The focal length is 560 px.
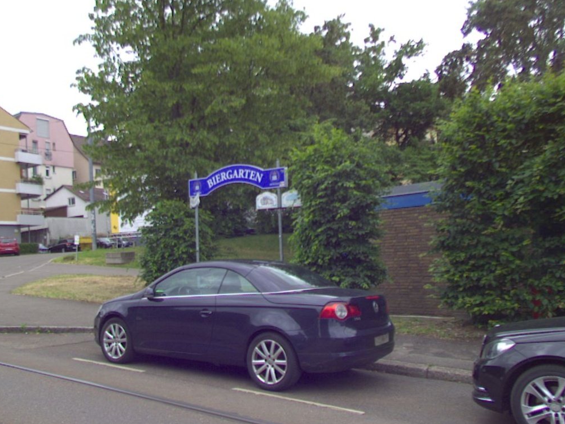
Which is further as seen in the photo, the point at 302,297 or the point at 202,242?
the point at 202,242

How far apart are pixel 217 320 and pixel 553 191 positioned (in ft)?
16.4

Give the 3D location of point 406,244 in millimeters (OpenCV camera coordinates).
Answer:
(2607, 674, 12339)

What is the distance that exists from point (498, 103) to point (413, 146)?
35.0 m

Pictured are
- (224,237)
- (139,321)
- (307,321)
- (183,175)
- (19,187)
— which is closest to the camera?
(307,321)

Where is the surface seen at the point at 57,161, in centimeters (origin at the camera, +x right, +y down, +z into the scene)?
(-3026, -658, 7319)

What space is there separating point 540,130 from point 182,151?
24.8 feet

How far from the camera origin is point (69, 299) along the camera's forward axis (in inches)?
583

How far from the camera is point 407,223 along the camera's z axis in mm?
12361

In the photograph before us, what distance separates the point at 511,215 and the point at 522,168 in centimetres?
98

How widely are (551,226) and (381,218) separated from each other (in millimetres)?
2631

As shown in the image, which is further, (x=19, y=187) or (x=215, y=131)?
(x=19, y=187)

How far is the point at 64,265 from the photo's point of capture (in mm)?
30684

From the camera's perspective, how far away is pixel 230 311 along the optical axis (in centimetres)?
640

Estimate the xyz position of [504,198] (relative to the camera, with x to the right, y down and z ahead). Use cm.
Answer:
(330, -18, 891)

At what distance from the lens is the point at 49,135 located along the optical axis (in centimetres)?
7255

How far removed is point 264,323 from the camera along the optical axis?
609 cm

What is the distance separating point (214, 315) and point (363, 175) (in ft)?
14.6

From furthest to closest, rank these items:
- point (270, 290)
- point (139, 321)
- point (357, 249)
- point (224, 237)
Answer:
point (224, 237) → point (357, 249) → point (139, 321) → point (270, 290)

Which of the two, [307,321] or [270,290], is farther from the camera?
[270,290]

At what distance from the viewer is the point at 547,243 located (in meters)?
8.44

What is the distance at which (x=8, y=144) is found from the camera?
48.4 meters

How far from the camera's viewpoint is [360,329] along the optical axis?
5.99 meters
